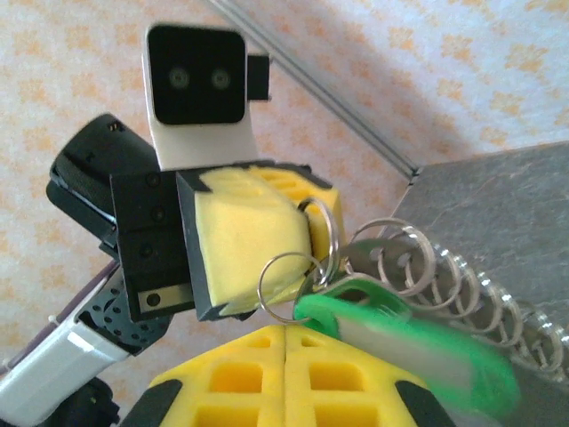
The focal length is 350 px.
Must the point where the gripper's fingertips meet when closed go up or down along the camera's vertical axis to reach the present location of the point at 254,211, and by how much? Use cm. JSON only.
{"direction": "up", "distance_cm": 3.5}

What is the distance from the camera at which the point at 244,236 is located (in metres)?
0.096

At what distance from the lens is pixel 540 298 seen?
1.372 ft

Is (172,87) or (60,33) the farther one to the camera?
(60,33)

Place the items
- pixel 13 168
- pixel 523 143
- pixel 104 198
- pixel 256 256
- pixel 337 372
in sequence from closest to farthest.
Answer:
pixel 337 372, pixel 256 256, pixel 104 198, pixel 523 143, pixel 13 168

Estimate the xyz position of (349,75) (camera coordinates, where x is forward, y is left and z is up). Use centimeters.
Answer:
(74.7, -13.3, 29.2)

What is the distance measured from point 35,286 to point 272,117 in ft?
2.033

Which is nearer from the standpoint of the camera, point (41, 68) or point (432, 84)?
point (432, 84)

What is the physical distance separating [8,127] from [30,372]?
0.581 meters

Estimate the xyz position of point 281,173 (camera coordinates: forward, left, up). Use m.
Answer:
(0.140, 0.003, 0.015)

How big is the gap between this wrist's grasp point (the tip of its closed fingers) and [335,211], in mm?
40

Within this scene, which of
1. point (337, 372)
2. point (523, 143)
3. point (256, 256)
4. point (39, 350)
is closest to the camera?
point (337, 372)

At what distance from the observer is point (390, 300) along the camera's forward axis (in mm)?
87

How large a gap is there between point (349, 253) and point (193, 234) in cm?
5.3

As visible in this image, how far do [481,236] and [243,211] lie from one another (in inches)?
22.33

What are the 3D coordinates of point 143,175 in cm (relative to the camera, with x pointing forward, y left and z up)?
(14.3, 6.0, 1.4)

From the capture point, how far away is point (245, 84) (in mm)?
157

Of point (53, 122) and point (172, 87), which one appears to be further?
point (53, 122)

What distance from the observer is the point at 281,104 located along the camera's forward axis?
0.830m

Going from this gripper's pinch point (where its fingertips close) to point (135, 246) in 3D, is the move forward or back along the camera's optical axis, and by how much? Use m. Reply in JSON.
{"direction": "forward", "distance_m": 0.053}

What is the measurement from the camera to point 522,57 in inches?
18.44

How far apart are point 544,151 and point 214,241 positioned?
2.104 feet

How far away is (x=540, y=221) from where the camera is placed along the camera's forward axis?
1.587 feet

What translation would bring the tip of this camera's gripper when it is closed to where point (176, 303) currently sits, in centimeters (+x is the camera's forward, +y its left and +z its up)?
(6.5, 5.1, -0.7)

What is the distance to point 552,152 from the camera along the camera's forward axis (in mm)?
543

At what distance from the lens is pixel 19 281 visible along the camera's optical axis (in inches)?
27.32

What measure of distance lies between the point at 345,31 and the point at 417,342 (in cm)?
66.8
